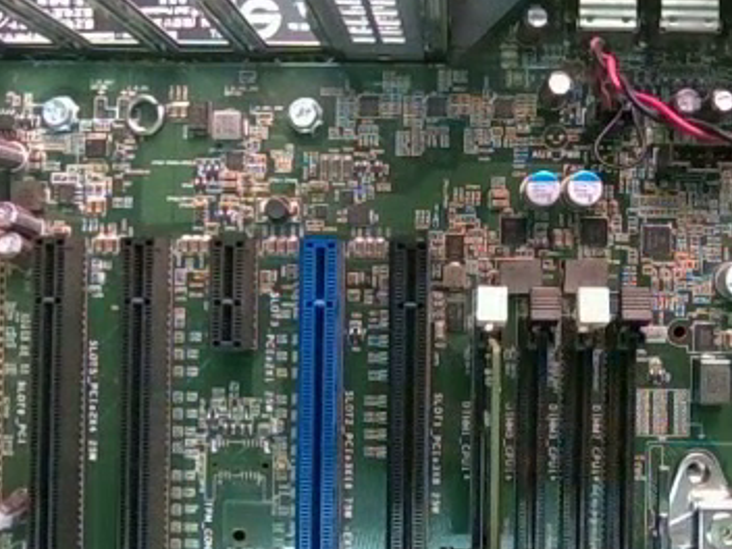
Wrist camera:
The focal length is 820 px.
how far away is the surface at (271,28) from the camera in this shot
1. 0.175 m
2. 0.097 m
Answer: 1.
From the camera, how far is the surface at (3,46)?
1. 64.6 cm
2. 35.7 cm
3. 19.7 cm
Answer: 3.
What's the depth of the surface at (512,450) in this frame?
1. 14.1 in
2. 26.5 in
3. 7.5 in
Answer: 3.
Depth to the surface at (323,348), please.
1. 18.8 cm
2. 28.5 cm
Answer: 1.
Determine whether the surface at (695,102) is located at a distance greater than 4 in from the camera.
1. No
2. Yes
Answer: 2.
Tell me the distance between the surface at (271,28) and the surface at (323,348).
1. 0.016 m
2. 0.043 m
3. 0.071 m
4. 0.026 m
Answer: 3.
